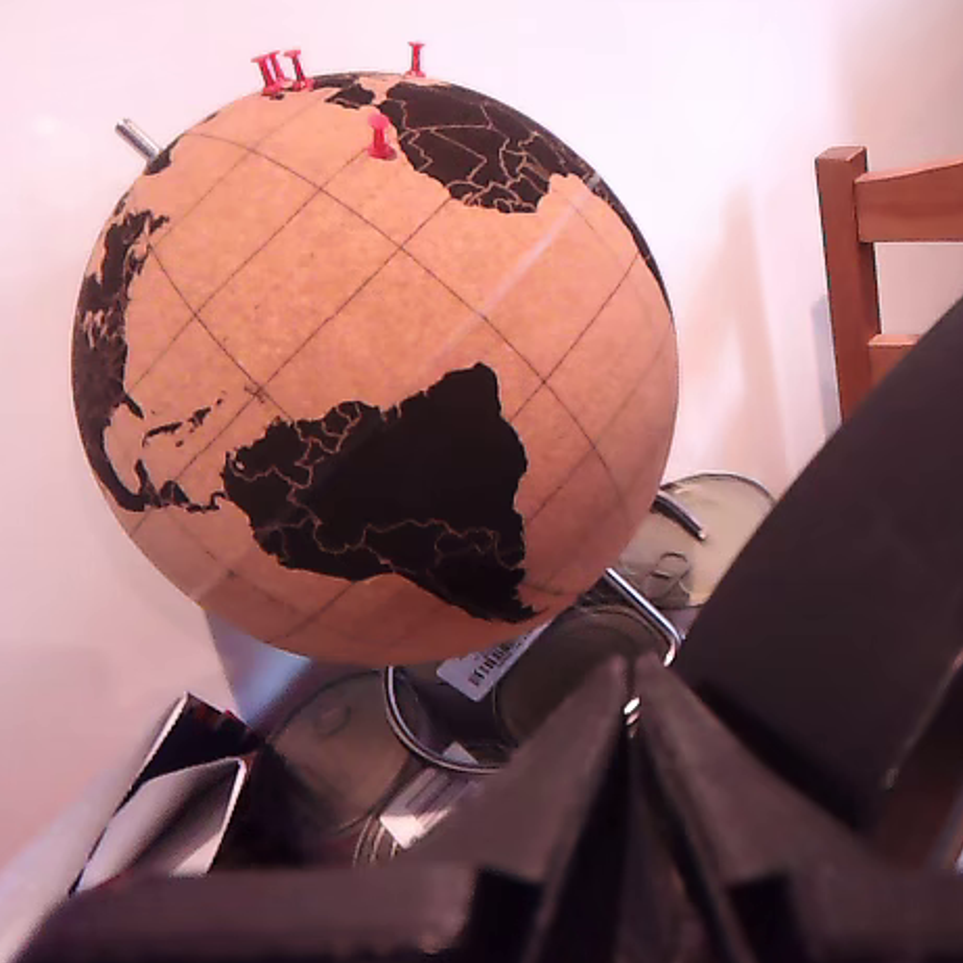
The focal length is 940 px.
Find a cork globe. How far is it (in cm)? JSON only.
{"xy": [366, 364], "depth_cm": 30.2}
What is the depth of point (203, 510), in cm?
32.1
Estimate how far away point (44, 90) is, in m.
0.409
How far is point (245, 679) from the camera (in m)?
0.552
